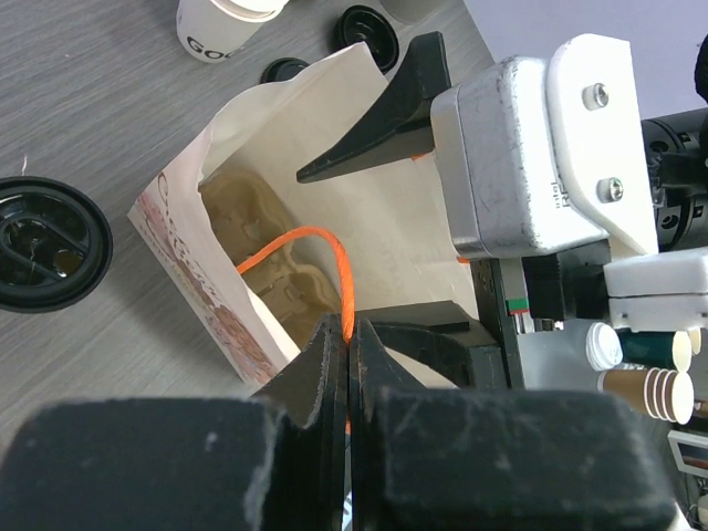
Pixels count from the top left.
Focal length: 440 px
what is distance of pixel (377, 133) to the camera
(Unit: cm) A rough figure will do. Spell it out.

Nineteen centimetres.

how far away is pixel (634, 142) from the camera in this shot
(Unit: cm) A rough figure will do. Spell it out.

Thirteen centimetres.

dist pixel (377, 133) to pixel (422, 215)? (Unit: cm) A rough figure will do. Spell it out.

Twelve centimetres.

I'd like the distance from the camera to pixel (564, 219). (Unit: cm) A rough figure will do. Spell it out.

Thirteen centimetres.

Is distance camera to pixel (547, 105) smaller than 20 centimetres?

Yes.

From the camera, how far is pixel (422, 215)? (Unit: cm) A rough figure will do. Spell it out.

Thirty centimetres.

